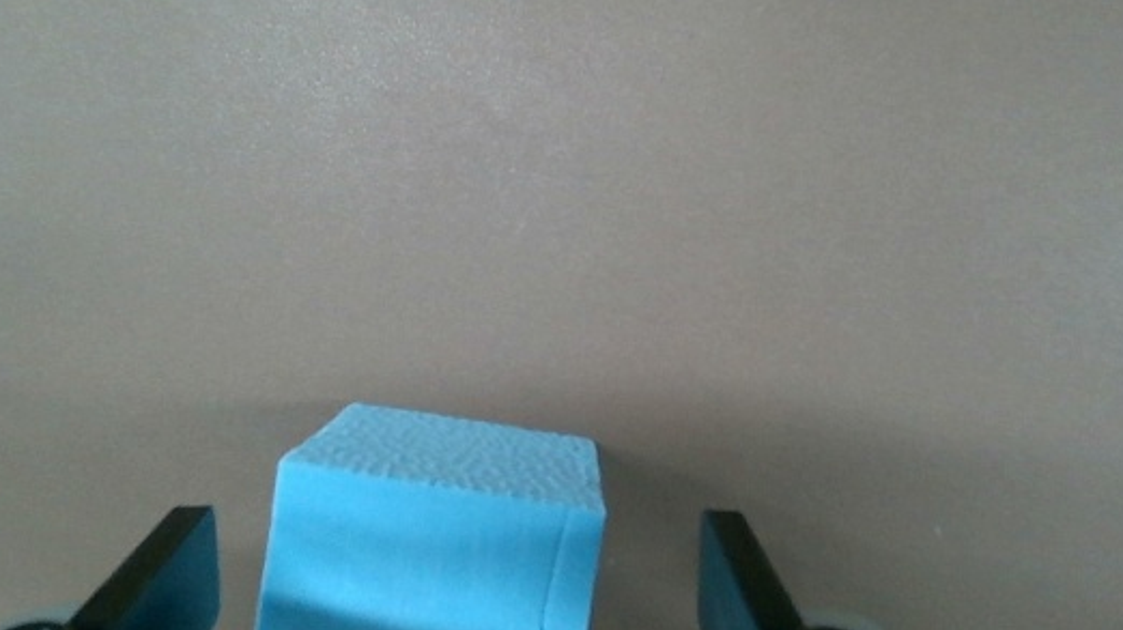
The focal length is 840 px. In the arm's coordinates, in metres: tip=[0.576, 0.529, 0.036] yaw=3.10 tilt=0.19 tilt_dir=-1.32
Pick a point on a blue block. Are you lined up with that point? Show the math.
Blue block: pixel (433, 577)
Where the gripper would land: (466, 527)
Offset right in the image ≈ -0.003 m
Offset up in the image ≈ -0.002 m
Image right, in the arm's axes = (cos(yaw), sin(yaw)) = (cos(3.10), sin(3.10)) = (-0.999, 0.042)
Image up, in the arm's axes = (-sin(yaw), cos(yaw)) = (-0.042, -0.999)
Move = offset right × image right + offset up × image up = -0.003 × (-0.999, 0.042) + (-0.002) × (-0.042, -0.999) = (0.003, 0.002) m
New position = tip + move = (0.576, 0.529) + (0.003, 0.002) = (0.579, 0.531) m
Distance to move = √(0.003² + 0.002²) = 0.004 m
Lined up (within 0.02 m)? 0.004 < 0.02, so yes
